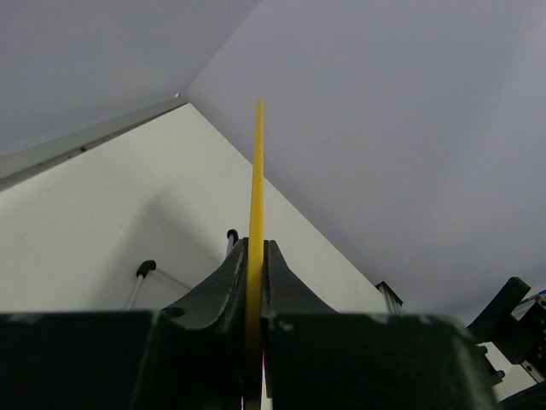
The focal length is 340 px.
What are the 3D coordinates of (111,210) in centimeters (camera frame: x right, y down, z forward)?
(-18.3, 0.2, 38.1)

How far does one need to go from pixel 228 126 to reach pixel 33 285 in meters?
0.610

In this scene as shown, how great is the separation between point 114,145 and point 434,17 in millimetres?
653

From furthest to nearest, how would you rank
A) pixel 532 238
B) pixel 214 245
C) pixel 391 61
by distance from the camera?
pixel 532 238
pixel 391 61
pixel 214 245

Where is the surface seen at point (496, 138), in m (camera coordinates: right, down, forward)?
(0.511, -0.158, 0.750)

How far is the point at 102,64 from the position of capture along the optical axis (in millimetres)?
371

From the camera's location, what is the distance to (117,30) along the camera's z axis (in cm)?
34.6

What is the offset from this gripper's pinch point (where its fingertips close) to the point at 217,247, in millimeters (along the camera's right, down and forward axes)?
(-73, 39, 342)

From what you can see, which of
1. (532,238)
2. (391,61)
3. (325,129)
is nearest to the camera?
(391,61)

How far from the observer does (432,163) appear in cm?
79.5

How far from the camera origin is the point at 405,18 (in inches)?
26.46

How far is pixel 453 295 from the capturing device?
94.9cm

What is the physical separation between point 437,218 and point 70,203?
0.813 meters

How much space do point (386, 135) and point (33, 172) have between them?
68.6 centimetres

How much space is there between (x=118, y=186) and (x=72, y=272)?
0.467 ft

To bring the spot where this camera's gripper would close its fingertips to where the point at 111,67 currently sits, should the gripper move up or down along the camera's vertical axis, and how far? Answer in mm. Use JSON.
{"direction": "up", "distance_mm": 183}

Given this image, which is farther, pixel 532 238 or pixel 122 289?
pixel 532 238

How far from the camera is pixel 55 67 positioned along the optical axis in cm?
30.7

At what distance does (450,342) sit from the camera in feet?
0.107

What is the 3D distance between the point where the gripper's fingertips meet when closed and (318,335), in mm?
117

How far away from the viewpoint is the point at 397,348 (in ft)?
0.105

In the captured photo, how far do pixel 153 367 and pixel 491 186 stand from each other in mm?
942

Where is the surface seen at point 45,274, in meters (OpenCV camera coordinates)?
(-0.192, 0.056, 0.281)

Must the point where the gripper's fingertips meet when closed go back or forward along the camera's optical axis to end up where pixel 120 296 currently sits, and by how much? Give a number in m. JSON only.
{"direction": "forward", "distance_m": 0.172}

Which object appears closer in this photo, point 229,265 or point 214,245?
point 229,265

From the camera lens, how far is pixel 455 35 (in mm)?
674

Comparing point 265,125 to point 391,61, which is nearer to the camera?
point 391,61
